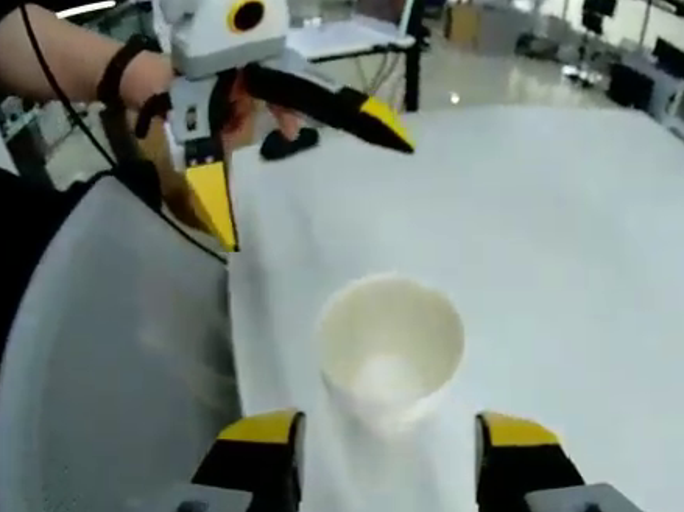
Q: If you stretched a string from the point at [522, 431] straight to the point at [226, 369], how long would it be, in cm? Answer in a sentence.
A: The Euclidean distance from the point at [522, 431] to the point at [226, 369] measures 26.8 cm.
Q: Check whether the distance from the camera to the point at [276, 262] is below 20 cm. (yes/no)
A: No
Q: Work out how far the point at [522, 431] is from the camera's viewpoint. I need it in cm. Answer in a sentence.
A: The point at [522, 431] appears at a camera distance of 8.0 cm.
Q: depth from camera for the point at [508, 400]
I need it in cm. Answer in a sentence.
A: The point at [508, 400] has a depth from the camera of 21.6 cm.
Q: Work out whether the point at [226, 369] or the point at [323, 466] is the more distant one. Answer in a sentence.
A: Of the point at [226, 369] and the point at [323, 466], the more remote from the camera is the point at [226, 369].
Q: How much distance separates the camera from the point at [282, 383], in cm? Answer in a sentence.
A: The point at [282, 383] is at a depth of 25.4 cm.
